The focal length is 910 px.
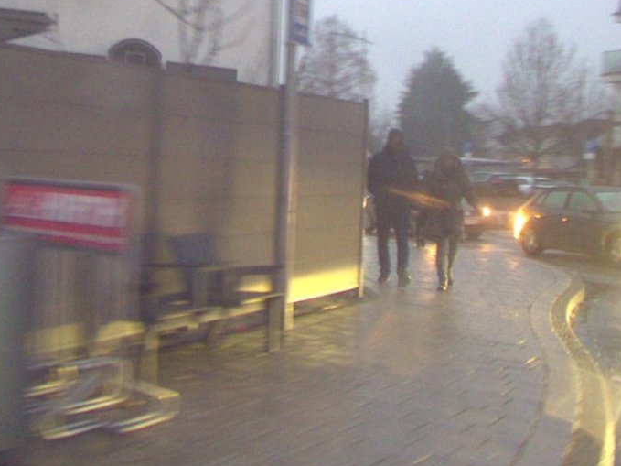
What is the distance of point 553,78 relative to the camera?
4468cm

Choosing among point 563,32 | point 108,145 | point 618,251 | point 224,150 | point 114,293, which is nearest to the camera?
point 114,293

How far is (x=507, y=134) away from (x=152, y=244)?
125 feet

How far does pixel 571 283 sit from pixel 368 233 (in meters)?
3.79

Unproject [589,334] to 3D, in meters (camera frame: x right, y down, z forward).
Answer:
(2.51, 0.88, 9.16)

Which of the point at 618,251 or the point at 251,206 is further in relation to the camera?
the point at 618,251

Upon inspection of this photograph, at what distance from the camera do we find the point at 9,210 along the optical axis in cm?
493

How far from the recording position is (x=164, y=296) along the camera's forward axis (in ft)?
20.1

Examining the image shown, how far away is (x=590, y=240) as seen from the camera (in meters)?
18.3

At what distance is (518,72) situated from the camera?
42479 mm

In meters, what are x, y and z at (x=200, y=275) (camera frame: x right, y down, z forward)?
(-0.72, 0.27, 5.93)

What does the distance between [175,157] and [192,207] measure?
1.45 feet

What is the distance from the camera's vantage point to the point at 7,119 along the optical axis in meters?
5.15

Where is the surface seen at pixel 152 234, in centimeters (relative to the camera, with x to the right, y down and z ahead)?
(-114, 2, 648)

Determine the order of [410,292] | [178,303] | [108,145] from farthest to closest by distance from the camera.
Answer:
[410,292], [178,303], [108,145]

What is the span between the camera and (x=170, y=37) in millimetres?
14303

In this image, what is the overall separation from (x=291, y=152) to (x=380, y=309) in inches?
75.1

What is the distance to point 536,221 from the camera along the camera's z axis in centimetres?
1978

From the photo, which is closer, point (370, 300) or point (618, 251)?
point (370, 300)

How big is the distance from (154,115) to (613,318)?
604 cm

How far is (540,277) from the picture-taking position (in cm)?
1268

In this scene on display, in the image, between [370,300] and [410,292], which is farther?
[410,292]

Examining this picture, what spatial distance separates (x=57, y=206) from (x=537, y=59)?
4089 centimetres
